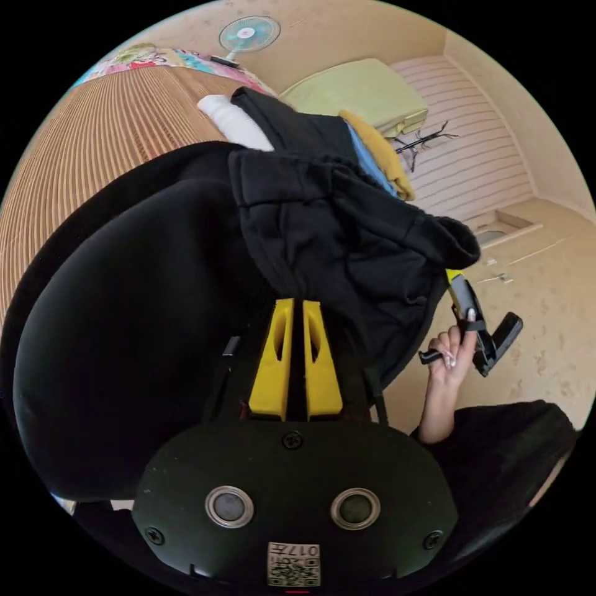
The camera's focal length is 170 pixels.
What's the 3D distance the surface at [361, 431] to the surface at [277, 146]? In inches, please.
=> 12.8 inches
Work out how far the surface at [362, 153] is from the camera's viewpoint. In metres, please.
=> 0.316 metres
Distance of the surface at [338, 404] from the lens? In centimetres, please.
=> 6.2 centimetres
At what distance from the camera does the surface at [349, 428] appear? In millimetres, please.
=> 48 millimetres
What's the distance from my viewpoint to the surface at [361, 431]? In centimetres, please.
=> 4.7 centimetres
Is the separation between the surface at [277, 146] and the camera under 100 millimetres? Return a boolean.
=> false
